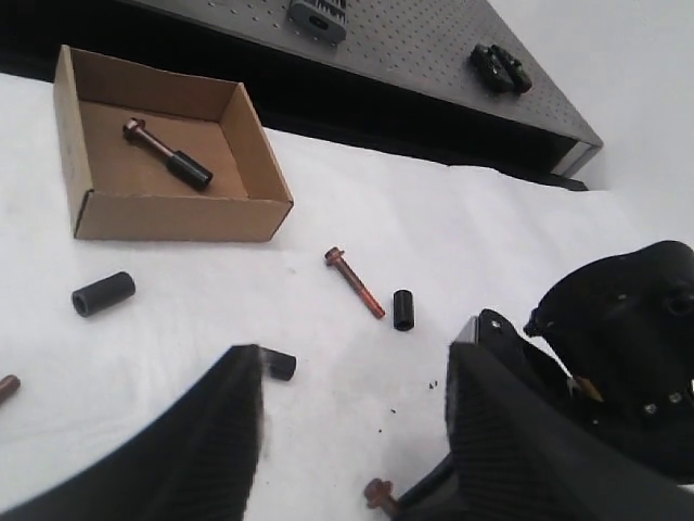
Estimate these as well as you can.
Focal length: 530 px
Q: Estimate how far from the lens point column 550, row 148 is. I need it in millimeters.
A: From the lens, point column 550, row 148 is about 868 millimeters away.
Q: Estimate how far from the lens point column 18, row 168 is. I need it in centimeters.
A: Point column 18, row 168 is at a depth of 37.3 centimeters.
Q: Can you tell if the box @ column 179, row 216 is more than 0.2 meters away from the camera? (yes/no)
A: Yes
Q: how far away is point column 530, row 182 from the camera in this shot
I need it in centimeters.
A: The camera is separated from point column 530, row 182 by 79.3 centimeters.
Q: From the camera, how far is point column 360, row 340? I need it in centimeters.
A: Point column 360, row 340 appears at a camera distance of 43.2 centimeters.
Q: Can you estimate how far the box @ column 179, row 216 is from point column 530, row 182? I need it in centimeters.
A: Measured in 3D, the distance from point column 530, row 182 to the box @ column 179, row 216 is 57.3 centimeters.
